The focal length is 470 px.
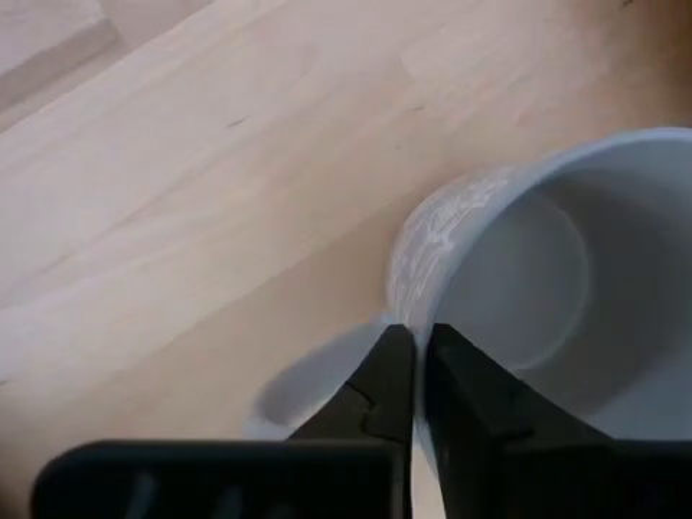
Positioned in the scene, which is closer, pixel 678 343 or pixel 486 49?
pixel 678 343

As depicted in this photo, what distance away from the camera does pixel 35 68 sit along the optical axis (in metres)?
0.153

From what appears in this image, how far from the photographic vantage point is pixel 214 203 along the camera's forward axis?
16.7cm

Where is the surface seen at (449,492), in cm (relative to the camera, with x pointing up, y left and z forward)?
(-3.6, -1.6, 7.2)

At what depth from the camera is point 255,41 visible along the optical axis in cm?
15.7

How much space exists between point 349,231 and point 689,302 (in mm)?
110

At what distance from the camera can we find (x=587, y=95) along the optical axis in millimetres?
171

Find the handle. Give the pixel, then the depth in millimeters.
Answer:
(300, 389), 182 millimeters

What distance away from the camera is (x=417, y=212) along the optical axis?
16.6 cm

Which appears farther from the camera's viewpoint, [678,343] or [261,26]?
[261,26]

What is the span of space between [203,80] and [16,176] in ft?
0.233

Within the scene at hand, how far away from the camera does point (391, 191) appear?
17.1 centimetres

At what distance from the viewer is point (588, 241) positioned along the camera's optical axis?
0.167 m

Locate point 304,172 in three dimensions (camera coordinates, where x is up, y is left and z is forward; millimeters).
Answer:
(31, 14, 167)

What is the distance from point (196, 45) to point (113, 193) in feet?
0.189

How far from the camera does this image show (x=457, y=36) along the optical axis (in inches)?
6.38

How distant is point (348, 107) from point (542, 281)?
0.315ft
